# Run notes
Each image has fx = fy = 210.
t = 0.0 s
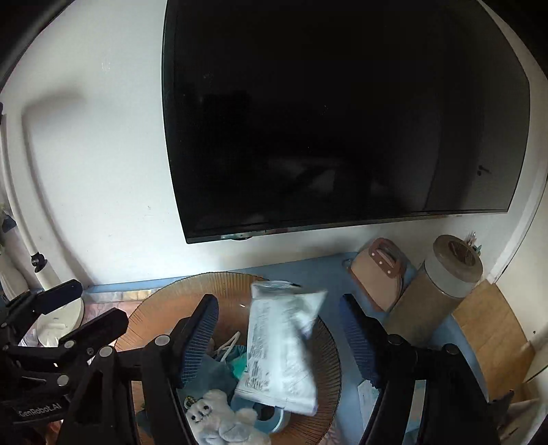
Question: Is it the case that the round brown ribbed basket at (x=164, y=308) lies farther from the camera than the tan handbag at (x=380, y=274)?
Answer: No

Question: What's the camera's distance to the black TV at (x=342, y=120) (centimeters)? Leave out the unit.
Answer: 17.1

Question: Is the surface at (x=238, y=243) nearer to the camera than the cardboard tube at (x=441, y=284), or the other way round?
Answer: cardboard tube at (x=441, y=284)

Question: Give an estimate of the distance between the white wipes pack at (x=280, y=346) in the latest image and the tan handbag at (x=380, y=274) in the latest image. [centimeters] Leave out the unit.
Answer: 21.9

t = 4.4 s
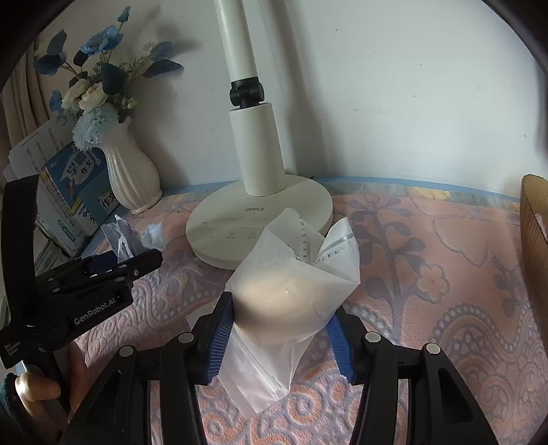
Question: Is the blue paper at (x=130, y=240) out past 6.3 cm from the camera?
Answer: Yes

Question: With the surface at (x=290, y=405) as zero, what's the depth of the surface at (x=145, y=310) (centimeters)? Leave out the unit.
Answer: 6.7

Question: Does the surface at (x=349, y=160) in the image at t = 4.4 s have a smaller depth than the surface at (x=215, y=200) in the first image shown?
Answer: No

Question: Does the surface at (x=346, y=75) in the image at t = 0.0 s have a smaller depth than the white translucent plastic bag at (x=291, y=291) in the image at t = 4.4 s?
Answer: No

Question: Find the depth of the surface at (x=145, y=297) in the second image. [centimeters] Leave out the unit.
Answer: 17.5

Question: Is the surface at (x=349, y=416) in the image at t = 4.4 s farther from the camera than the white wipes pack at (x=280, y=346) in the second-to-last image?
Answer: No

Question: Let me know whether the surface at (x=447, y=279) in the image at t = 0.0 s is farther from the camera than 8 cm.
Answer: Yes

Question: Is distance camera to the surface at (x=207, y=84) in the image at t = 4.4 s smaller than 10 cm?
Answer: No

